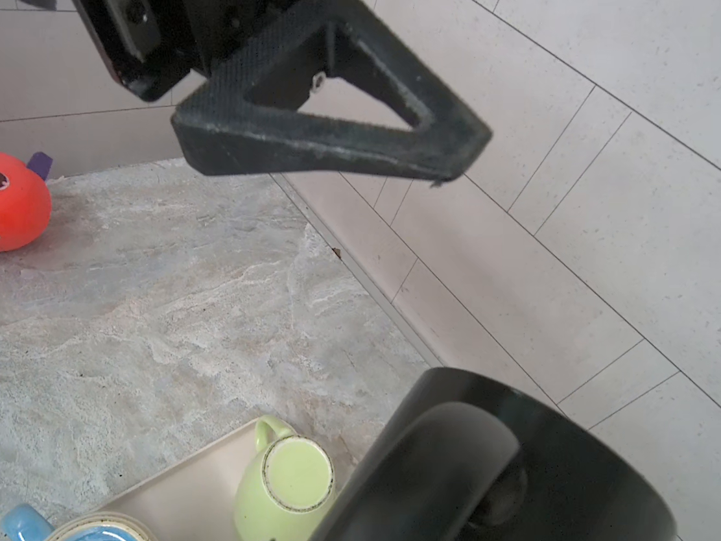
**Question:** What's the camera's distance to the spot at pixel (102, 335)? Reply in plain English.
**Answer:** Relative to the camera, the spot at pixel (102, 335) sits at a depth of 45.6 cm.

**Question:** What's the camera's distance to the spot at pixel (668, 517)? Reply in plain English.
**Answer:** Relative to the camera, the spot at pixel (668, 517) sits at a depth of 10.6 cm.

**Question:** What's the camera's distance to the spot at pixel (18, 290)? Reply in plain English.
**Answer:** Relative to the camera, the spot at pixel (18, 290) sits at a depth of 45.7 cm.

